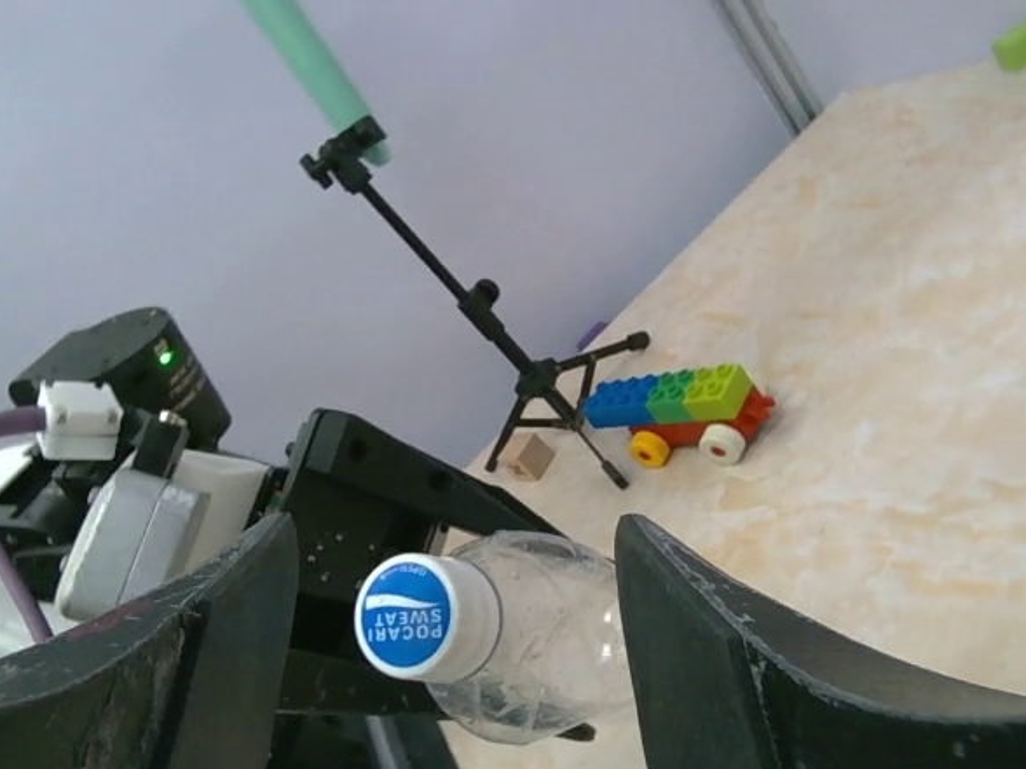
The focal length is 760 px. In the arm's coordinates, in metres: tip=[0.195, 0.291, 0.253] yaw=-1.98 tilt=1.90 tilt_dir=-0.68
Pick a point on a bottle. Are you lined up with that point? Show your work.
Bottle: at (491, 623)
Spot straight below the gripper: below the picture
Gap right in the picture ~ -0.020 m
Gap up in the picture ~ 0.021 m
Picture right, in the arm's axes = (cos(yaw), sin(yaw)) = (cos(-1.98), sin(-1.98)) = (-0.398, -0.917)
Picture up, in the arm's axes = (-sin(yaw), cos(yaw)) = (0.917, -0.398)
Move = gap right * picture right + gap up * picture up = -0.020 * (-0.398, -0.917) + 0.021 * (0.917, -0.398) = (0.027, 0.010) m
Target = tip + move = (0.195, 0.291) + (0.027, 0.010) = (0.222, 0.301) m
Length of the move = sqrt(0.027**2 + 0.010**2) = 0.029 m
Lined up (within 0.02 m)? 0.029 >= 0.02, so no
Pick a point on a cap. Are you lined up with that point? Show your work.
Cap: at (430, 614)
Spot straight below the gripper: below the picture
Gap right in the picture ~ -0.025 m
Gap up in the picture ~ 0.013 m
Picture right, in the arm's axes = (cos(yaw), sin(yaw)) = (cos(-1.98), sin(-1.98)) = (-0.398, -0.917)
Picture up, in the arm's axes = (-sin(yaw), cos(yaw)) = (0.917, -0.398)
Move = gap right * picture right + gap up * picture up = -0.025 * (-0.398, -0.917) + 0.013 * (0.917, -0.398) = (0.022, 0.018) m
Target = tip + move = (0.195, 0.291) + (0.022, 0.018) = (0.217, 0.309) m
Length of the move = sqrt(0.022**2 + 0.018**2) = 0.028 m
Lined up (within 0.02 m)? 0.028 >= 0.02, so no
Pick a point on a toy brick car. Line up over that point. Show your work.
Toy brick car: at (681, 408)
Spot straight below the gripper: below the picture
Gap right in the picture ~ 0.033 m
Gap up in the picture ~ 0.331 m
Picture right, in the arm's axes = (cos(yaw), sin(yaw)) = (cos(-1.98), sin(-1.98)) = (-0.398, -0.917)
Picture up, in the arm's axes = (-sin(yaw), cos(yaw)) = (0.917, -0.398)
Move = gap right * picture right + gap up * picture up = 0.033 * (-0.398, -0.917) + 0.331 * (0.917, -0.398) = (0.290, -0.162) m
Target = tip + move = (0.195, 0.291) + (0.290, -0.162) = (0.485, 0.129) m
Length of the move = sqrt(0.290**2 + (-0.162)**2) = 0.332 m
Lined up to begin with (within 0.02 m)? 0.332 >= 0.02, so no
